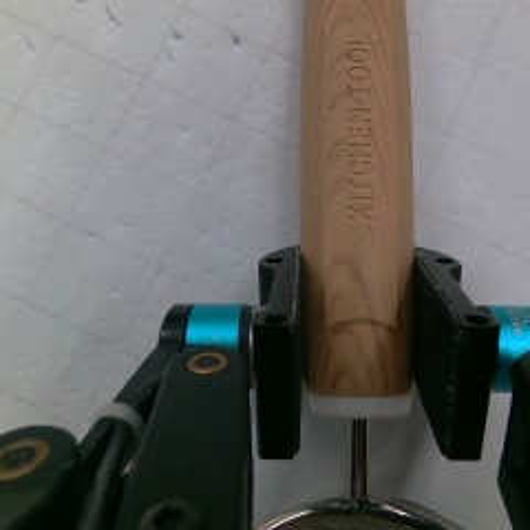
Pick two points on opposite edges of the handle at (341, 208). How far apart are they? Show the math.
Real size ≈ 2.0 cm
Opposite edges: (303, 208), (411, 208)
Apparent size = 411 - 303 = 108 px
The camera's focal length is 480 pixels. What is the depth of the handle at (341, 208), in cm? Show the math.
Distance = focal length × real size / apparent size = 480 × 2.0 / 108 = 8.9 cm
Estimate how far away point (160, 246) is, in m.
0.111
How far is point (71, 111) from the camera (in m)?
0.113
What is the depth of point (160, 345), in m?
0.076
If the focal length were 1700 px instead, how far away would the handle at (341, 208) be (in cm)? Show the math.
Distance = focal length × real size / apparent size = 1700 × 2.0 / 108 = 31.5 cm
